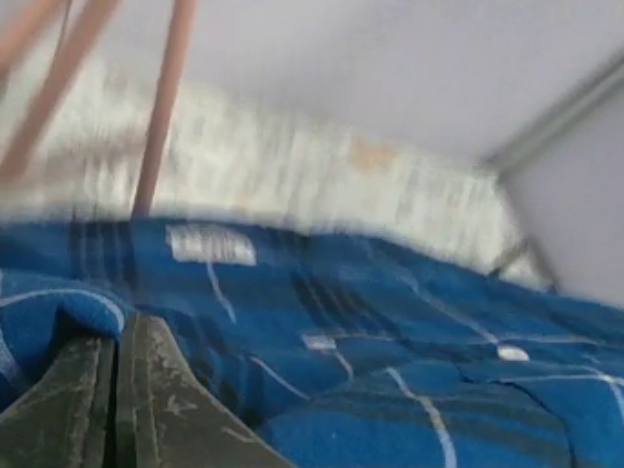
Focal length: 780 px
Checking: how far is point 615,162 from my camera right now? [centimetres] 104.1 centimetres.
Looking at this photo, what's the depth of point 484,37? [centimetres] 93.1 centimetres.
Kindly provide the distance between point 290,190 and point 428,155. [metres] 0.286 metres.
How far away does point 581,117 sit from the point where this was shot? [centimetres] 107.7 centimetres.
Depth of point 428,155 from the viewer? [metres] 1.070 metres.
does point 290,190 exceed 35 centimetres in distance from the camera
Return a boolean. True
